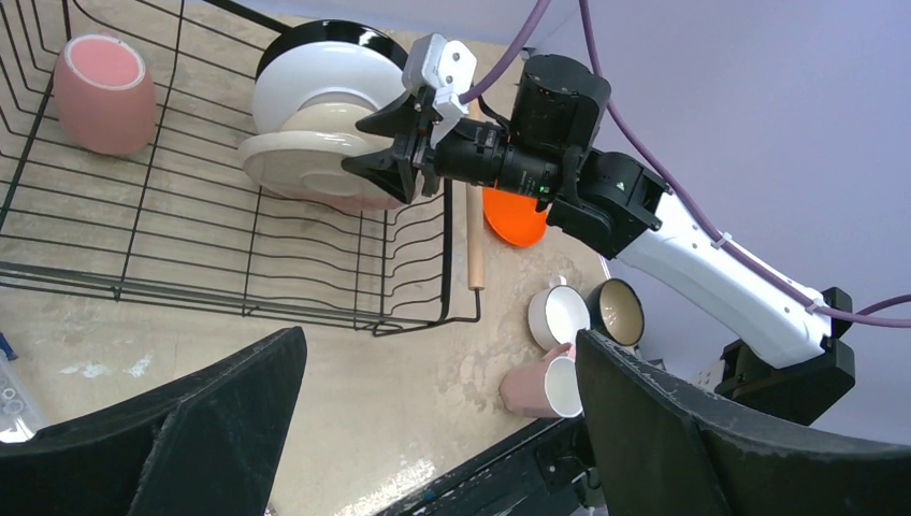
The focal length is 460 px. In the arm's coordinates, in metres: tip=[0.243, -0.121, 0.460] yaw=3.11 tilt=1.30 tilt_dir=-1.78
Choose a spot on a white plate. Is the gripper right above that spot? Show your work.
White plate: at (327, 70)
Where the gripper would land: (227, 421)
Offset right in the image ~ 0.009 m
Offset up in the image ~ 0.354 m
Image right, in the arm's axes = (cos(yaw), sin(yaw)) = (cos(3.11), sin(3.11)) = (-1.000, 0.032)
Image up, in the arm's axes = (-sin(yaw), cos(yaw)) = (-0.032, -1.000)
Move = offset right * image right + offset up * image up = 0.009 * (-1.000, 0.032) + 0.354 * (-0.032, -1.000) = (-0.020, -0.354) m
Target = tip + move = (0.243, -0.121) + (-0.020, -0.354) = (0.223, -0.475) m
Length of the move = sqrt((-0.020)**2 + (-0.354)**2) = 0.355 m
Lined up (within 0.02 m)? 0.355 >= 0.02, so no
